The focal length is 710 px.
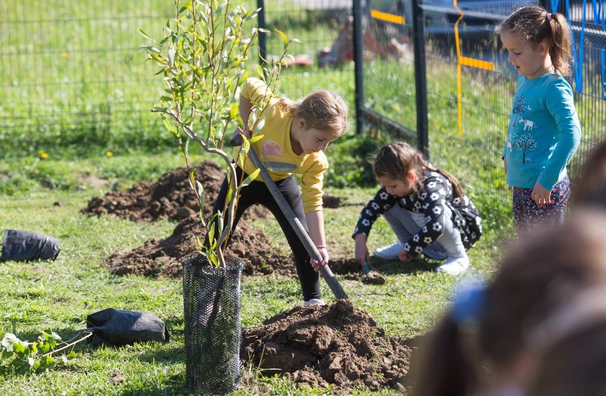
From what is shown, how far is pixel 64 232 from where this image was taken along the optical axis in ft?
19.4

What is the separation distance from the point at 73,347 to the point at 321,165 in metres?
1.66

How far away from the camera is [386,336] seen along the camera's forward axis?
145 inches

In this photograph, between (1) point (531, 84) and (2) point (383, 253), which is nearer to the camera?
(1) point (531, 84)

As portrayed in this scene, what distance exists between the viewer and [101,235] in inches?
230

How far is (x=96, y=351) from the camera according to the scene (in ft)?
11.9

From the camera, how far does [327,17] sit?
9.59 m

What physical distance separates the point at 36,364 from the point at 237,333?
1028mm

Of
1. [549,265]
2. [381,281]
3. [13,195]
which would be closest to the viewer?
[549,265]

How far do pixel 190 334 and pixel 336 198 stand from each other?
388 cm

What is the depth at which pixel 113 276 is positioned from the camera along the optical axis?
4.91 meters

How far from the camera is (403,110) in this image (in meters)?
7.58

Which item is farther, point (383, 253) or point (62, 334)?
point (383, 253)

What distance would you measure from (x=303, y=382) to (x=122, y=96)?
7.28 m

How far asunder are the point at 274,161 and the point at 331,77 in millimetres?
6724

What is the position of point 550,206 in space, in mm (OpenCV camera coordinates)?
(1394, 49, 3980)

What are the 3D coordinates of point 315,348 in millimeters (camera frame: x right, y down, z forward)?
(58, 719, 3367)

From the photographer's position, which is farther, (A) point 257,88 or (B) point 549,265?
(A) point 257,88

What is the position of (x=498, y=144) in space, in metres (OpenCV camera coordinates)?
(1.62, -0.44, 5.85)

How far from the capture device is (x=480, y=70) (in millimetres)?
5914

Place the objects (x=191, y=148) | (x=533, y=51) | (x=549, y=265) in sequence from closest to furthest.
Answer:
1. (x=549, y=265)
2. (x=533, y=51)
3. (x=191, y=148)

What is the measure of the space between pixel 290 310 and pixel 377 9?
17.7ft

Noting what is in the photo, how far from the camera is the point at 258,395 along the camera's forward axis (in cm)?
313
